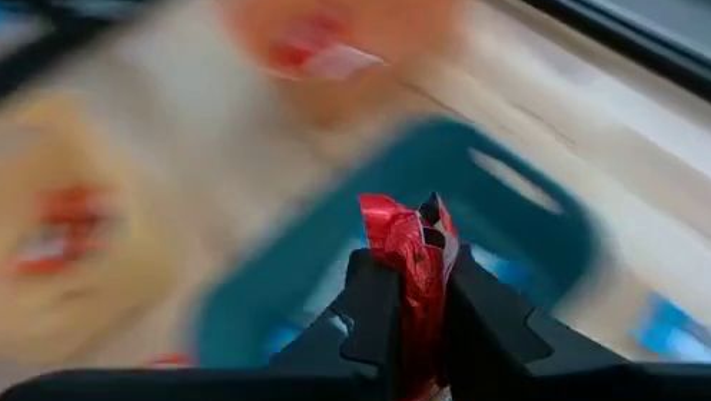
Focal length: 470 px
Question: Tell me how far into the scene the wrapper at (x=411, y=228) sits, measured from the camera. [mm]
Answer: ~96 mm.

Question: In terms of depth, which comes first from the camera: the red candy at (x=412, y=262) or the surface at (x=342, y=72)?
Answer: The red candy at (x=412, y=262).

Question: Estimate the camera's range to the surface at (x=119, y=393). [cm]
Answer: ~3 cm.

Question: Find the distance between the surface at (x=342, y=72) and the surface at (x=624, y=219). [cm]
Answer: ~22 cm.

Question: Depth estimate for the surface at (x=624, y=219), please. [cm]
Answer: ~29 cm.

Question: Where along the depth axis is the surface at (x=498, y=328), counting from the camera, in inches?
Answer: ~3 in.

